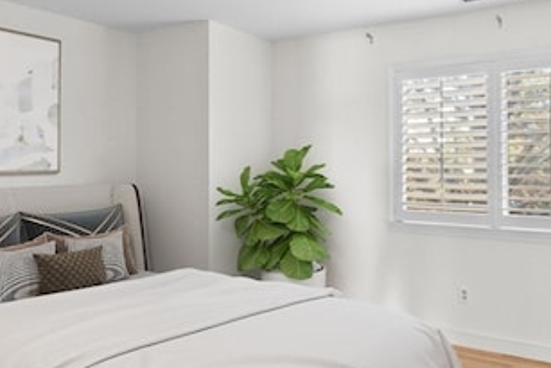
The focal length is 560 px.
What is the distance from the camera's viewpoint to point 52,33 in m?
4.14

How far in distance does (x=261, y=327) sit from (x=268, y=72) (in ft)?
9.78

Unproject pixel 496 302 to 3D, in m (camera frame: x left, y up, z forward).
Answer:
(-1.57, -0.83, 3.97)

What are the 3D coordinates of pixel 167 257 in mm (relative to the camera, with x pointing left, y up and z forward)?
(836, -567, 4548)

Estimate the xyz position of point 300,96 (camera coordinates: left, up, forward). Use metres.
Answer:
(-0.22, 0.76, 4.82)

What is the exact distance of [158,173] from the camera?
4596 millimetres

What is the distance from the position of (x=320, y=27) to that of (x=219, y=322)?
2.79 metres

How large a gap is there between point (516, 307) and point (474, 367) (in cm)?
54

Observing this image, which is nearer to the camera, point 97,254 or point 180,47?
point 97,254

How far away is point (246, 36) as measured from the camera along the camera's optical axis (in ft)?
15.4

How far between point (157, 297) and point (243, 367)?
104 centimetres

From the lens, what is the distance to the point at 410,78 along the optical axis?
4.31m

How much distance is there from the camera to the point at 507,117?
152 inches

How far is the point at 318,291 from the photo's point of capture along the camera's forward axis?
3083mm

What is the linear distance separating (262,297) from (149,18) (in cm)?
243

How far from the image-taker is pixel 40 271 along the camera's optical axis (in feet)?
10.2

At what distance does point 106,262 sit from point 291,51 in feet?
7.98

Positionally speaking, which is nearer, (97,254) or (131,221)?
(97,254)

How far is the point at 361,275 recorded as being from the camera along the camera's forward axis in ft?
15.0

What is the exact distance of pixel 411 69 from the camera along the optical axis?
4.27 metres

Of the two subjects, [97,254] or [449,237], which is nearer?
[97,254]
